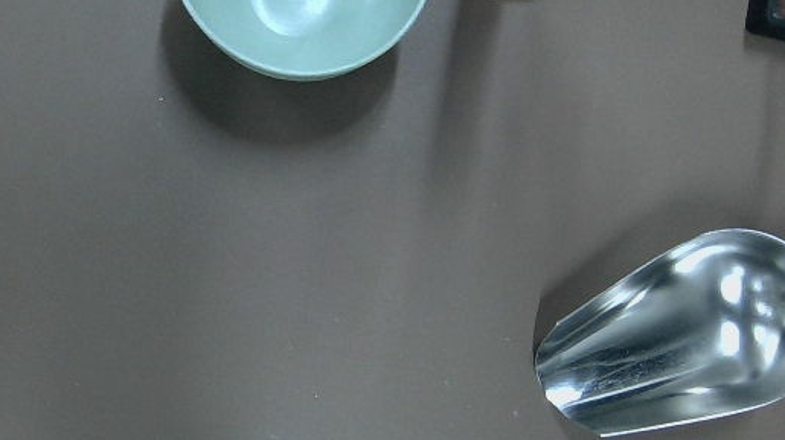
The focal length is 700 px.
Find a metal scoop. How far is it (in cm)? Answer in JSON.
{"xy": [666, 352], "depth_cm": 39.3}
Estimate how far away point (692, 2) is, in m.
0.422
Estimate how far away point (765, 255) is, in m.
0.385
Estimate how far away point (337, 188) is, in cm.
40.3
